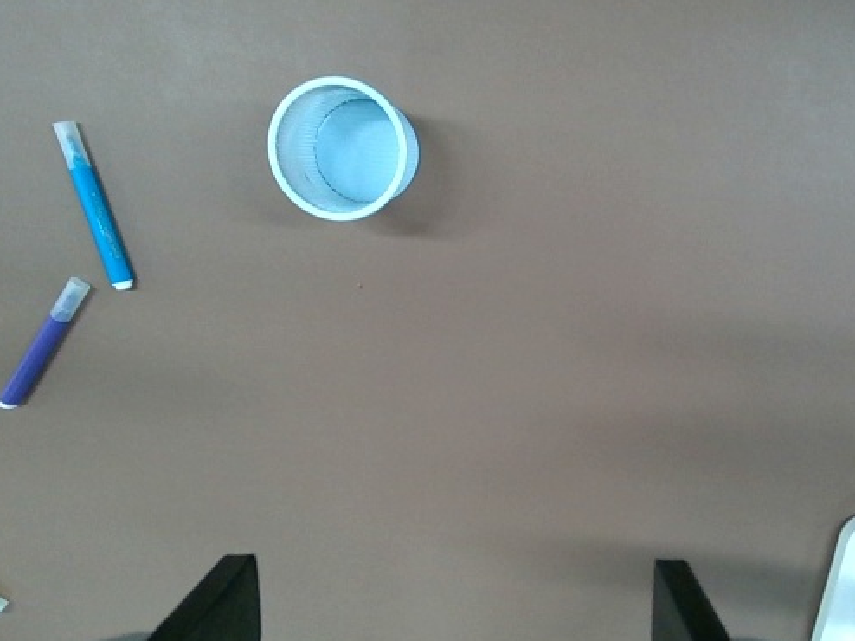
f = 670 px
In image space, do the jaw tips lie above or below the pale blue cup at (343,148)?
below
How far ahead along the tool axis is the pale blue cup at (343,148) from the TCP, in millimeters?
375
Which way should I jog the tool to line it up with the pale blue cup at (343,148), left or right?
left
